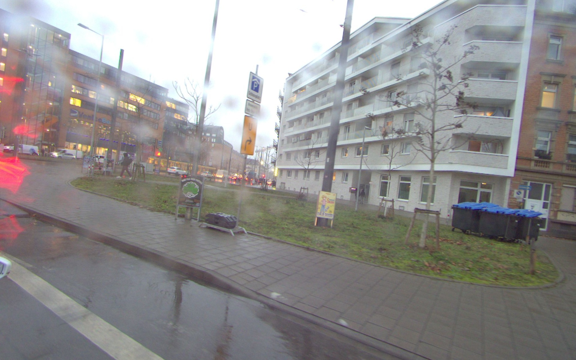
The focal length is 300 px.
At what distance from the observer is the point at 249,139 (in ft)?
23.8

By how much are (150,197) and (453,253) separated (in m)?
10.6

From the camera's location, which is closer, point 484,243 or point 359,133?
point 484,243

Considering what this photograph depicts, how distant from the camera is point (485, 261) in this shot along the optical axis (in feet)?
24.4

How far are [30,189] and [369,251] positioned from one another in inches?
469

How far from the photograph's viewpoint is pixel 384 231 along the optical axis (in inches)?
426

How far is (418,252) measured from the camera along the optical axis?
7.55 metres

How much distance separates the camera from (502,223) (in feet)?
41.7

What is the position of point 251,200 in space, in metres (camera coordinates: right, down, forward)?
(-2.17, 0.71, 17.07)

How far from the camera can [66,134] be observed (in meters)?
76.7

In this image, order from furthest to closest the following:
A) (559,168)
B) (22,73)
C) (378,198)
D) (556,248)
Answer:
(22,73) → (378,198) → (559,168) → (556,248)

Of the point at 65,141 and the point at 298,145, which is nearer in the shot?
the point at 298,145

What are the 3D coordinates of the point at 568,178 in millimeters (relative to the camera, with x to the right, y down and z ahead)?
(21568, -734, 22872)

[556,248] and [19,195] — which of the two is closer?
[19,195]

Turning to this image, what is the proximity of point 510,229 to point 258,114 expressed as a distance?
12.2 meters

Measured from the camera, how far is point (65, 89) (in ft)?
249

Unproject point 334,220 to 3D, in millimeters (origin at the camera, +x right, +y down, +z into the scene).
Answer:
(1576, 1087, 10437)

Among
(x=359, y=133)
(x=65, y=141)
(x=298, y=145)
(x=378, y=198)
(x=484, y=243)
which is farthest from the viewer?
(x=65, y=141)

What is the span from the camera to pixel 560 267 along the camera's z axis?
8.63m

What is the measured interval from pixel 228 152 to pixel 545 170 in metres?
26.4

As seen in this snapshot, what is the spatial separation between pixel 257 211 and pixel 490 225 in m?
10.3

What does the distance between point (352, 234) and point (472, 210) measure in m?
7.69

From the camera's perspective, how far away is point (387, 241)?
895 cm
